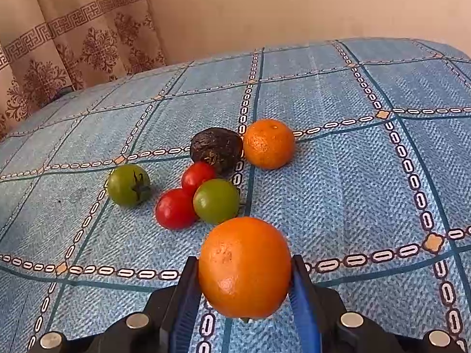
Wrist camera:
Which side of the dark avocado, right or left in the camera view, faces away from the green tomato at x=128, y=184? right
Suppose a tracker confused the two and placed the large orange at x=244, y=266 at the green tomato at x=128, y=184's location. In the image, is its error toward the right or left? left
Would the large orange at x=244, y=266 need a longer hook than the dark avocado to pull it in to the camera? no
